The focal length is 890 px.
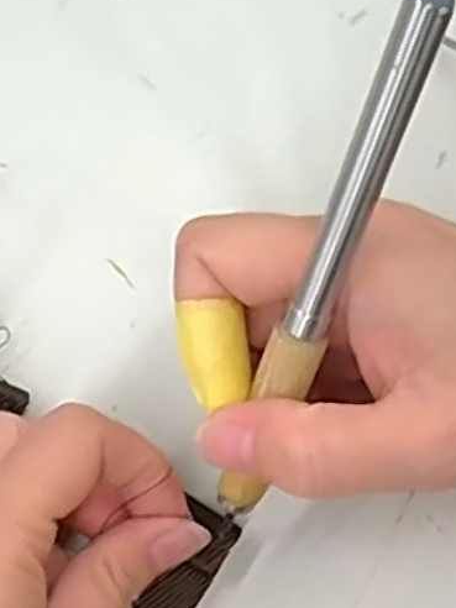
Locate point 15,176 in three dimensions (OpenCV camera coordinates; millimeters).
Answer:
(-64, -38, 284)

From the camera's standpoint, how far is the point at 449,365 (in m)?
0.185

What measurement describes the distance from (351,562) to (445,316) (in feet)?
0.289

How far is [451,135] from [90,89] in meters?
0.112

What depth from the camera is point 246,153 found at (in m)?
0.279

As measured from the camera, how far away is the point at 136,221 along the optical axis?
276mm

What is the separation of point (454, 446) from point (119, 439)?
82 millimetres

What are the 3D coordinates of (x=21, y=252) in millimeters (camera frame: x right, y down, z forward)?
(-62, -15, 278)

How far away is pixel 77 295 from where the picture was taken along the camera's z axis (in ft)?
0.894

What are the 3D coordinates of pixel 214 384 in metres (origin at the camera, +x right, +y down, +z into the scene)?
(-0.003, 0.018, 0.200)

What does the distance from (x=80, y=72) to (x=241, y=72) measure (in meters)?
0.050

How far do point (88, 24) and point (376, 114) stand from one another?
0.159 metres

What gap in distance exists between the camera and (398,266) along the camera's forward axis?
0.609 feet

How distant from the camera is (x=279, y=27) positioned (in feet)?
0.949

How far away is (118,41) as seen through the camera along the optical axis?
294 mm

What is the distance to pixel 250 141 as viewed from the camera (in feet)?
0.920

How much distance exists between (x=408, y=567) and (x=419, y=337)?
8.4 cm

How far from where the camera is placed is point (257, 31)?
0.290 metres
